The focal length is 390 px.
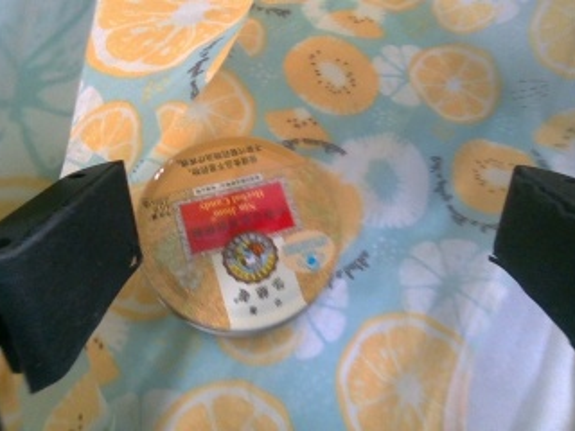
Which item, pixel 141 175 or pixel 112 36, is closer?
pixel 141 175

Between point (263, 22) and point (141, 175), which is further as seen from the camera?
point (263, 22)

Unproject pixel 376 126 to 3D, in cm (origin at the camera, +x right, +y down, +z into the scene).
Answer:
(4.2, -4.2, 18.6)

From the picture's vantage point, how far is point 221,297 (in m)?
0.12

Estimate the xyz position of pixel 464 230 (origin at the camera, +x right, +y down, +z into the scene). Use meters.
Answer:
(0.076, 0.007, 0.167)

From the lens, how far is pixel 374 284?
0.15m

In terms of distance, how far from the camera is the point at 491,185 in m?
0.18

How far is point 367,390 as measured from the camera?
0.14m

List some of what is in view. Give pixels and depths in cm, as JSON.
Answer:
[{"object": "red label", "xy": [236, 214], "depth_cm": 13.4}]

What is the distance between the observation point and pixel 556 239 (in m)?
0.07

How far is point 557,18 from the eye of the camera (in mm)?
182

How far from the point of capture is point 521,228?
8.0 cm

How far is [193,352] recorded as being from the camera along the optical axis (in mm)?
136

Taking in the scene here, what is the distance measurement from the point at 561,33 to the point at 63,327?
0.23 m

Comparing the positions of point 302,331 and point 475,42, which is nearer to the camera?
point 302,331

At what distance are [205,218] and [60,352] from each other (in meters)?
0.07

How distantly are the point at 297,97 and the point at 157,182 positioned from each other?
0.277 ft

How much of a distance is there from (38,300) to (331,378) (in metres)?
0.11
